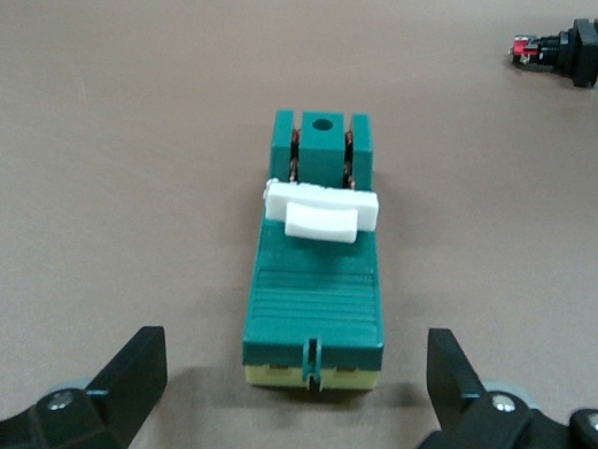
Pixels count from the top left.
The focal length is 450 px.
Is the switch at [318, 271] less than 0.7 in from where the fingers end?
No.
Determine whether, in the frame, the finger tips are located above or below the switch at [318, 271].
Below.
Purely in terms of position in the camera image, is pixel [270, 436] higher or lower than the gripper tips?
Lower.
